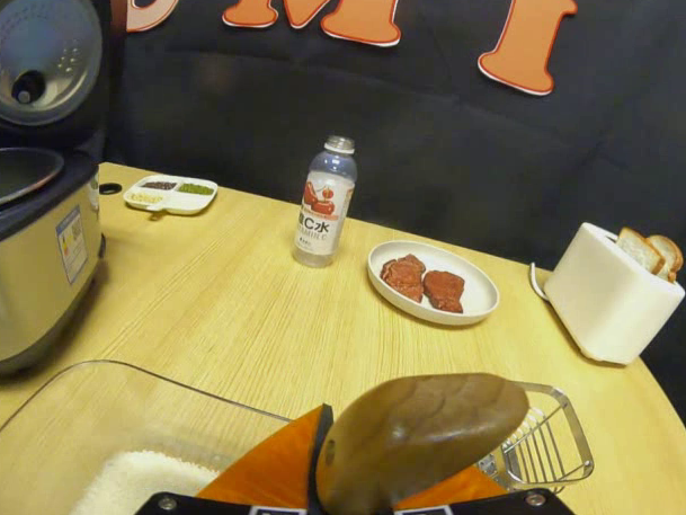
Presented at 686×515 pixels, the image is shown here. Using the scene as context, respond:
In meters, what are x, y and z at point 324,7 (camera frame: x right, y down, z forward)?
(-0.035, -0.536, 0.530)

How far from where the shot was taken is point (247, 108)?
2.144ft

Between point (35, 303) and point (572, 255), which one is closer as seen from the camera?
point (35, 303)

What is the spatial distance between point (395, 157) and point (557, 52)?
0.432m

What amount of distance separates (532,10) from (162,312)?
842mm

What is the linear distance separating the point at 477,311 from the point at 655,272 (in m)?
0.273

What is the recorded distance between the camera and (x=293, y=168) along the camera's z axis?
0.712 meters

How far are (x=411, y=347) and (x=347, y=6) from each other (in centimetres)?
66.5

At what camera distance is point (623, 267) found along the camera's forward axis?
385 mm

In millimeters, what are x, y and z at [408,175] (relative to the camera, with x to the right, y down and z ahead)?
(129, -184, 693)

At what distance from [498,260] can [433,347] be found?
37.9 centimetres

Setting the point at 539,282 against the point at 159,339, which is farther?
the point at 539,282

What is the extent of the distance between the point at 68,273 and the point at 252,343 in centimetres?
19.5

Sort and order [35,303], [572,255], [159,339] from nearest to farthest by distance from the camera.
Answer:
[35,303] < [159,339] < [572,255]

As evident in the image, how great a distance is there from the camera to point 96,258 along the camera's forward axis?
31.2 centimetres

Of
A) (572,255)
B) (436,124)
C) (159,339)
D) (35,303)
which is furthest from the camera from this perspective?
(436,124)

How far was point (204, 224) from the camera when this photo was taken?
21.88 inches

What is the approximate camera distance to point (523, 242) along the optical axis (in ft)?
2.390

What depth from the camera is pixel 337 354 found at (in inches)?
13.95

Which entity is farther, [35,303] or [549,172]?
[549,172]

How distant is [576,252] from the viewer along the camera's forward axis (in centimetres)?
51.9

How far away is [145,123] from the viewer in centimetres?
68.4

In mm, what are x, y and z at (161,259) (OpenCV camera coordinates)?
(-239, 4, 437)
